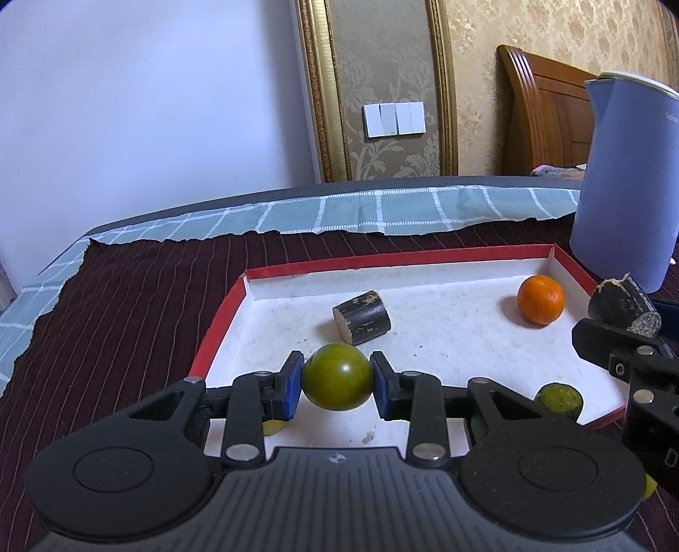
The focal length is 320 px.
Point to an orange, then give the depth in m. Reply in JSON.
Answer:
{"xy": [540, 299], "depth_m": 0.214}

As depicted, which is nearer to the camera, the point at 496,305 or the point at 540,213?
the point at 496,305

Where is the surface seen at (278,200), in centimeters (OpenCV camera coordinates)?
(-10.3, -14.4, 54.0)

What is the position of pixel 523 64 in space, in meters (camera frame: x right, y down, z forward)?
(0.592, -0.693, 0.704)

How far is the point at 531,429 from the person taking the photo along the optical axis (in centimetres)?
6.0

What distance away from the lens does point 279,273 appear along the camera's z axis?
284 mm

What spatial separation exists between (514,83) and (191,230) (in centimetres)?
99.4

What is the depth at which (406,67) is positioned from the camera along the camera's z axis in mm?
686

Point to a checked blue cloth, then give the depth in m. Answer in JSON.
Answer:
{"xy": [382, 210], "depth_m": 0.456}

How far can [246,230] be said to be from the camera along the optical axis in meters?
0.456

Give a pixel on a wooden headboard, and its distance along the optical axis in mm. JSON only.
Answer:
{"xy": [543, 115], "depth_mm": 763}

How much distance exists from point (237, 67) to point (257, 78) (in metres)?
0.066

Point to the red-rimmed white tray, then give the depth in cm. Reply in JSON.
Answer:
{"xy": [425, 258], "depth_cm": 28.0}

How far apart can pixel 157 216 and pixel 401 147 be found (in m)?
0.638

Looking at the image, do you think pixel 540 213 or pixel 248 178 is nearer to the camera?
pixel 540 213

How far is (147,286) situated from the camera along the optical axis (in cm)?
35.8

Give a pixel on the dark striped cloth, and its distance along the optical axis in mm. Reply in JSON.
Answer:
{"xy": [127, 319], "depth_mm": 306}

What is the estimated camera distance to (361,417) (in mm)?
188

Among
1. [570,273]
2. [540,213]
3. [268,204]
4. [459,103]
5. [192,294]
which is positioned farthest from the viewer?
[459,103]

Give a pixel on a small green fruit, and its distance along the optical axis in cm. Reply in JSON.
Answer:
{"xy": [337, 377], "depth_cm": 12.8}

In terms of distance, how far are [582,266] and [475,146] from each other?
2.478ft

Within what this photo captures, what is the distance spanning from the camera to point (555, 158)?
0.823 m

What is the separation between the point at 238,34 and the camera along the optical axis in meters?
0.617
